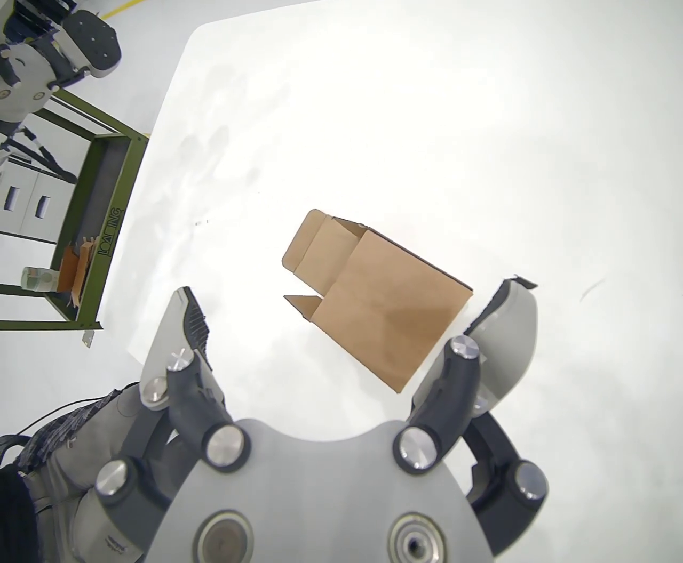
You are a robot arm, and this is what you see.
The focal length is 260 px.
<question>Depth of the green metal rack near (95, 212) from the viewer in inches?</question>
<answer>33.9 inches</answer>
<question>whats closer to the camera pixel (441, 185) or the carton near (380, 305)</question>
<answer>the carton near (380, 305)</answer>
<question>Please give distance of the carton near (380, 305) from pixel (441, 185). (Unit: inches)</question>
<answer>5.8 inches</answer>
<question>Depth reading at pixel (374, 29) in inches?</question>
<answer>11.7 inches</answer>
